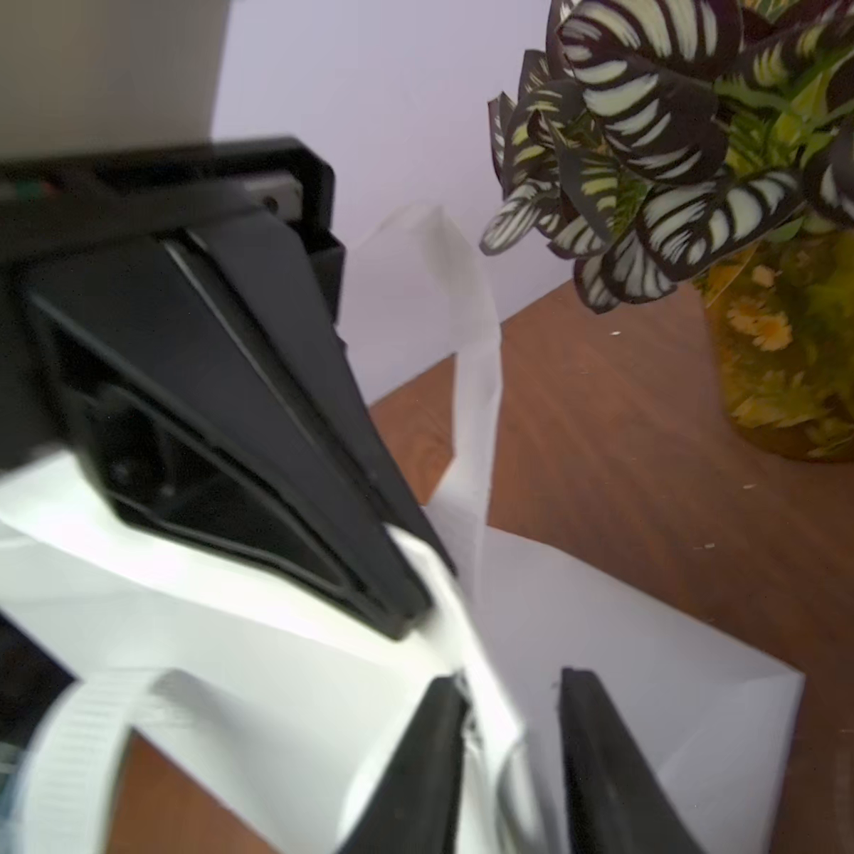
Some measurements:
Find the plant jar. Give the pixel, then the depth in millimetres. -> (825, 354), 283 mm
